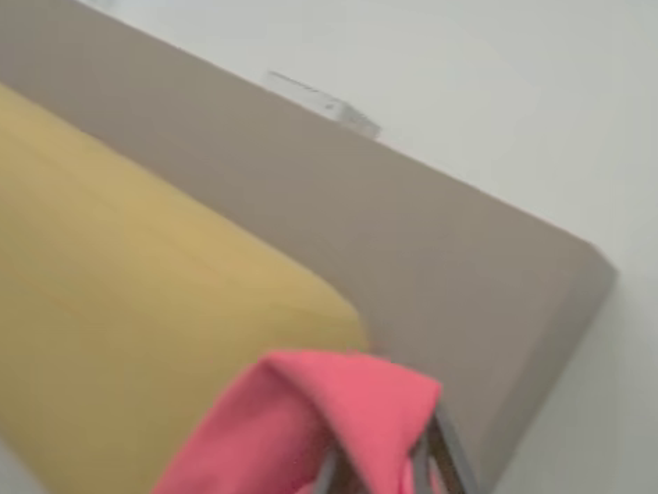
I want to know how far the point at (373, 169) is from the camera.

108.0 cm.

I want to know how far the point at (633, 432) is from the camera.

106.1 cm.

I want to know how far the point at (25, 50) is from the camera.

152.0 cm.

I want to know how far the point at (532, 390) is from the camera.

99.6 cm.

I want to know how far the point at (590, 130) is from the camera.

118.6 cm.

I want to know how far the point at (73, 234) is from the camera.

93.4 cm.

